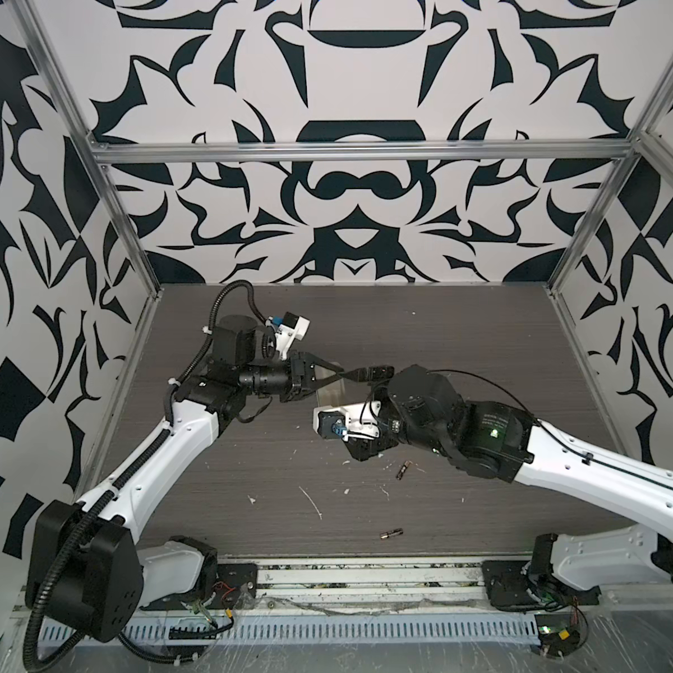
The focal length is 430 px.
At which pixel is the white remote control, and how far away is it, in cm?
(334, 394), 71.0 cm
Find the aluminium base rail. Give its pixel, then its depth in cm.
(318, 584), 76.6 cm
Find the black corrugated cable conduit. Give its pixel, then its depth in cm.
(51, 583), 36.2 cm
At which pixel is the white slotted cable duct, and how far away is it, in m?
(466, 629), 0.716 m
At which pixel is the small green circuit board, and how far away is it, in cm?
(558, 635), 71.5 cm
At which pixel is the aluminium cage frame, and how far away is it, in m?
(627, 148), 0.935 m
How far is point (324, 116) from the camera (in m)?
0.932
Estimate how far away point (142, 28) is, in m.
0.776
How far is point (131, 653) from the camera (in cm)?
68.8
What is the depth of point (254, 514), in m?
0.844
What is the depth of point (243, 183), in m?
1.018
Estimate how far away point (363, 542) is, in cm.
80.6
